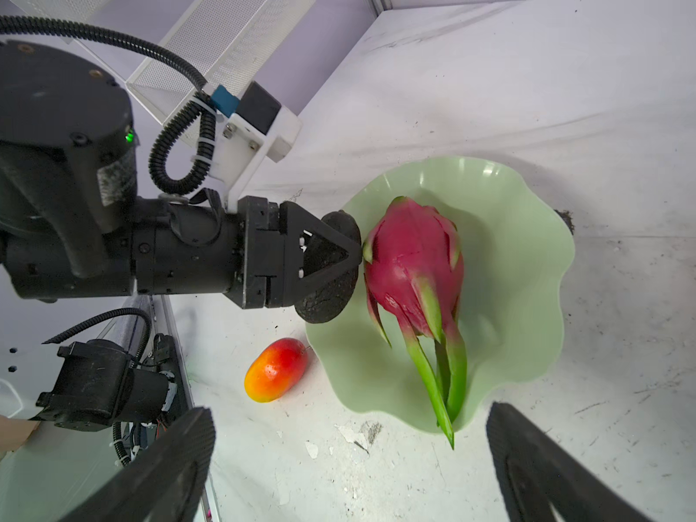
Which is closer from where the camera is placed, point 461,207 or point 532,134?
point 461,207

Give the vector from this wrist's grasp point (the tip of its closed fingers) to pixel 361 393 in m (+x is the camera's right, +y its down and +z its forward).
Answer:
(0.012, 0.052, 0.144)

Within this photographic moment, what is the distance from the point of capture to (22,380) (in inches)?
11.62

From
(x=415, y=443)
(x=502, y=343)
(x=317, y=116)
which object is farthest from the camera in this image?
(x=317, y=116)

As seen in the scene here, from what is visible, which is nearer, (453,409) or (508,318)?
(453,409)

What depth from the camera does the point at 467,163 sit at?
0.873 feet

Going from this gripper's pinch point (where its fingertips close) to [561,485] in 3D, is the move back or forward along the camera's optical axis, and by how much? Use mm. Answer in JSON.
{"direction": "back", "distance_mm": 31}

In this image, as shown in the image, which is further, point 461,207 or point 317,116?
point 317,116

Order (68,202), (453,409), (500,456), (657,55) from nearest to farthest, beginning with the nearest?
(500,456)
(68,202)
(453,409)
(657,55)

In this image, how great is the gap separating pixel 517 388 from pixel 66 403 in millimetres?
442

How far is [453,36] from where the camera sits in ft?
1.480

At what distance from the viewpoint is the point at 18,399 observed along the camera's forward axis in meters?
0.292

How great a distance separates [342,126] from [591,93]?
33.9cm

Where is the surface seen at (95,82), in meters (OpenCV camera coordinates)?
(-0.103, -0.068, 0.117)

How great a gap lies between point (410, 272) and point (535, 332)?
0.088 m

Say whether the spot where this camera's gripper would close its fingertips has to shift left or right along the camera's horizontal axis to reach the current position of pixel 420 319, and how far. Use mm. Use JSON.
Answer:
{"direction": "right", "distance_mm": 55}

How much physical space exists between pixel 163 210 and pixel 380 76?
464mm

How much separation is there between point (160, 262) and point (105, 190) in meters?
0.057

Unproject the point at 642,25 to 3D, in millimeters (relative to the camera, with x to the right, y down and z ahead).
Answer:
(306, -229, 298)

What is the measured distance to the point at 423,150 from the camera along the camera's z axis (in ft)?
1.262

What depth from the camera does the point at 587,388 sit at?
0.690ft

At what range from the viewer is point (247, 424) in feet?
1.150

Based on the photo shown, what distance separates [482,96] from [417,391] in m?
0.345

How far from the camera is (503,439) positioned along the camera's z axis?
8.7 cm

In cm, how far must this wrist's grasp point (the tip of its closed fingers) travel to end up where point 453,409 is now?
12.5

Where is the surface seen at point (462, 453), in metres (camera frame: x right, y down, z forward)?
(0.089, 0.140, 0.232)

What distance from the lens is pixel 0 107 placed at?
0.096 m
